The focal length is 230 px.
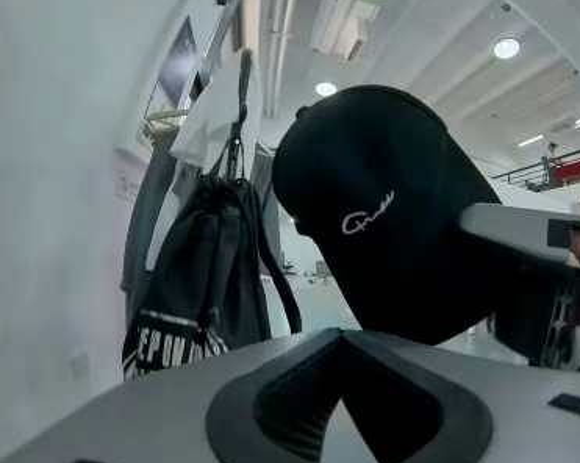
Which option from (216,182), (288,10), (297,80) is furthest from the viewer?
(297,80)

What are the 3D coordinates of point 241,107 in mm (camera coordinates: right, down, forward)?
(-121, -287, 517)

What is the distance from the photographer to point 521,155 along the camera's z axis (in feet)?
16.743

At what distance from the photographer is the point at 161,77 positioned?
1.003m

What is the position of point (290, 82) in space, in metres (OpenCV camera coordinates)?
(-0.118, -3.749, 5.358)

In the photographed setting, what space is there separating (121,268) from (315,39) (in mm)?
5134

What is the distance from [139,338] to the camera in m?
0.273

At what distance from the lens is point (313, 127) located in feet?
0.569

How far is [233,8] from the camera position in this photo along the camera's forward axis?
2451 mm

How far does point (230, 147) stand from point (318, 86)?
5887 millimetres

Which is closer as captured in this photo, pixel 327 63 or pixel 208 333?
pixel 208 333

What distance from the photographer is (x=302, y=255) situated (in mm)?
6652

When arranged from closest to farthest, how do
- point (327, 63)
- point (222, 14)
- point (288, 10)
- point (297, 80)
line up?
point (222, 14), point (288, 10), point (327, 63), point (297, 80)

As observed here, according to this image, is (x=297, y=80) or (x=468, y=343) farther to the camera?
(x=297, y=80)

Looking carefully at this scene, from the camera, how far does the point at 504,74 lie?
132.54 inches

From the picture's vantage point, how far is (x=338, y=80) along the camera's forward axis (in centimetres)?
521.0

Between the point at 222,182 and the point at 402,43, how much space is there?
561.0cm

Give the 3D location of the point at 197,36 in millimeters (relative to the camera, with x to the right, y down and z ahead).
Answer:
(-640, -1205, 1222)

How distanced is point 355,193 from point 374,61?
238.45 inches

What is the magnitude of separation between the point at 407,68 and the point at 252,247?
6216mm

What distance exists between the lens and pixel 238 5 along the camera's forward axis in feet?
8.859

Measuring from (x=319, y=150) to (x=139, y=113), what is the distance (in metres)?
1.110

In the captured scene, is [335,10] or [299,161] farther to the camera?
[335,10]
